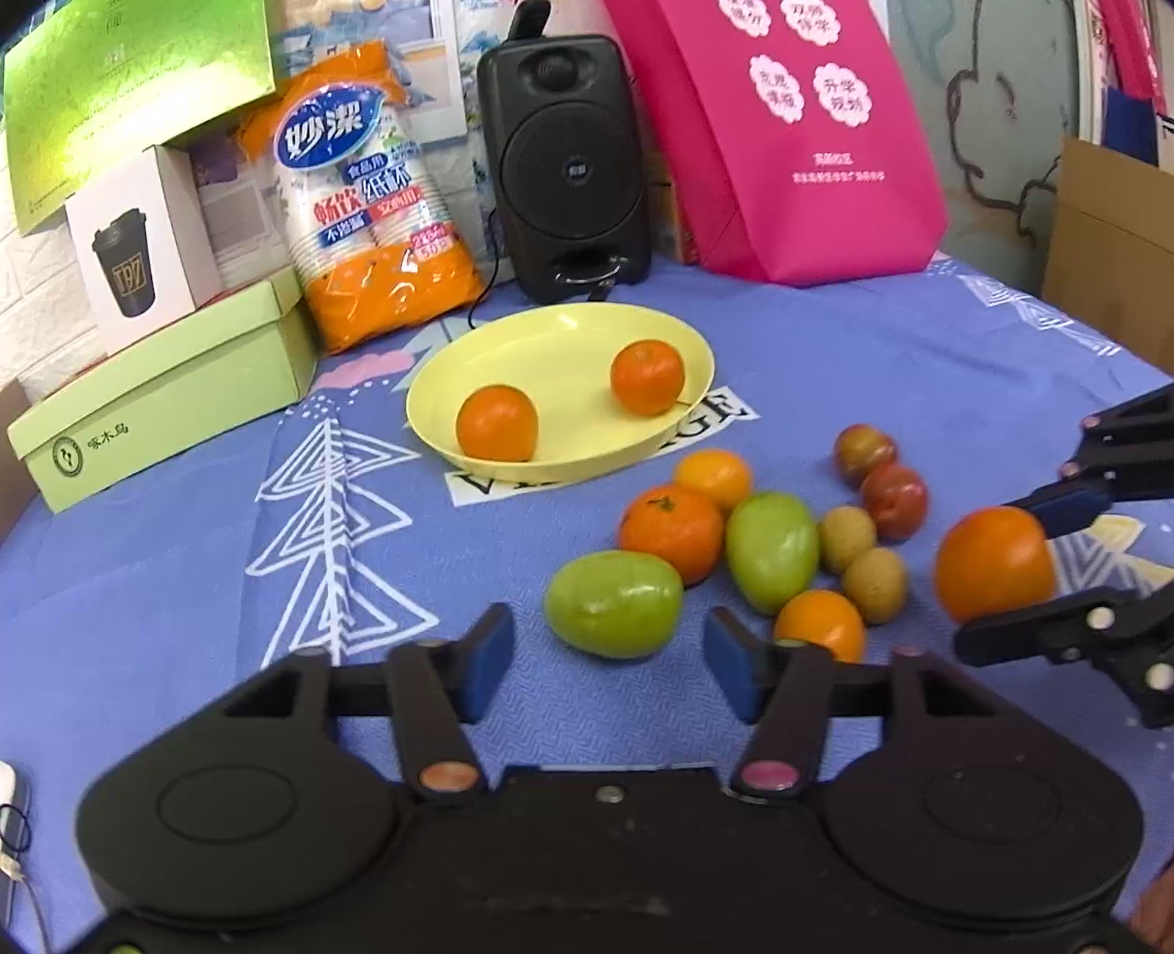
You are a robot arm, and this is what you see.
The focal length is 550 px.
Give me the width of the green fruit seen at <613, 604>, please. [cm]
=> The green fruit seen at <613, 604> measures 4.3 cm across.
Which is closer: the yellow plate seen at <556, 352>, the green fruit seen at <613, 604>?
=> Between the yellow plate seen at <556, 352> and the green fruit seen at <613, 604>, the lens is nearest to the green fruit.
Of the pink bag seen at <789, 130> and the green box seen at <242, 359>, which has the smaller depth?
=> Of the pink bag seen at <789, 130> and the green box seen at <242, 359>, nearest the camera position is the green box.
